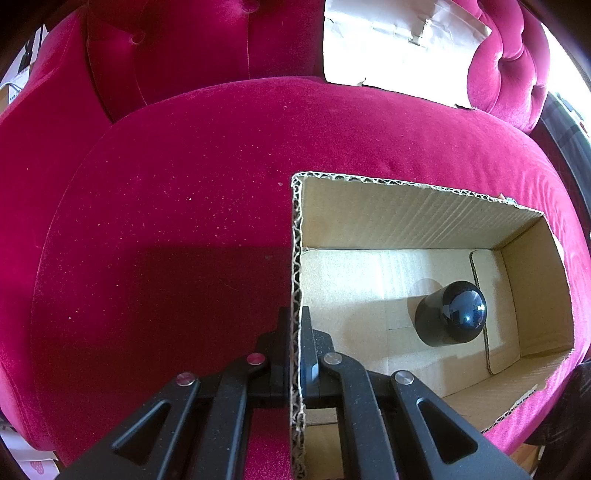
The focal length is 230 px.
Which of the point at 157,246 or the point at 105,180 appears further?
the point at 105,180

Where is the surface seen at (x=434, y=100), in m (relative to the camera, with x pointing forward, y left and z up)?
(0.253, -0.238, 0.258)

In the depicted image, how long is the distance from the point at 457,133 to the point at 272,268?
1.030 feet

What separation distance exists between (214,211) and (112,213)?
11.1cm

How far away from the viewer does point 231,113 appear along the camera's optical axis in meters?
0.21

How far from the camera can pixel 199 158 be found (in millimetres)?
183

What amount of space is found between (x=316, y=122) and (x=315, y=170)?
0.246ft

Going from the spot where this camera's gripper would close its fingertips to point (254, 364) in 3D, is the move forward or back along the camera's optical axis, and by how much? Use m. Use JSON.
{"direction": "back", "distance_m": 0.058}

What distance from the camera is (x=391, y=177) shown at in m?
0.18

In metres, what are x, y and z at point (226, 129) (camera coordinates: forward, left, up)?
(0.201, 0.067, 0.129)

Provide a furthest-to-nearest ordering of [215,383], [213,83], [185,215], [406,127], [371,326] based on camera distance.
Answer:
[213,83] → [406,127] → [185,215] → [371,326] → [215,383]

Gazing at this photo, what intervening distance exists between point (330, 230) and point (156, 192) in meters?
0.15

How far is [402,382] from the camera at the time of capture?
0.201 ft

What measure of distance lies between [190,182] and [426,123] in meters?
0.29

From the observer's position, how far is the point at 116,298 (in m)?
0.13

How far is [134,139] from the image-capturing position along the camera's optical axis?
0.677 ft

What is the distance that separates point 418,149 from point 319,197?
0.586 ft

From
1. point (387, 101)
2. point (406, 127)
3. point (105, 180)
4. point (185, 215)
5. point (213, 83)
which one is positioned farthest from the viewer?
point (213, 83)

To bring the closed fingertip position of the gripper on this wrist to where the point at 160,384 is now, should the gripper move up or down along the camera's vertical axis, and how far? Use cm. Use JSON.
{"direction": "down", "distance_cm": 4.9}

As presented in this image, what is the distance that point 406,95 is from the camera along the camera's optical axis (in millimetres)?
246

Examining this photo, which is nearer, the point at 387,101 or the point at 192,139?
the point at 192,139

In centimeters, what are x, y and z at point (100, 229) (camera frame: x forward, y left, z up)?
(15.4, 17.9, 2.4)

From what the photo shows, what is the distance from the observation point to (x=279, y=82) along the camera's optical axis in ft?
0.82

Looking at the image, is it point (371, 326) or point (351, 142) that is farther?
point (351, 142)

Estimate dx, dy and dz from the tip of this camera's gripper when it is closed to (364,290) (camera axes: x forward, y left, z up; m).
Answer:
(0.006, -0.046, 0.012)

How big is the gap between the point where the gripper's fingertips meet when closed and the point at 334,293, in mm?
29

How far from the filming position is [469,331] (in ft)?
0.30
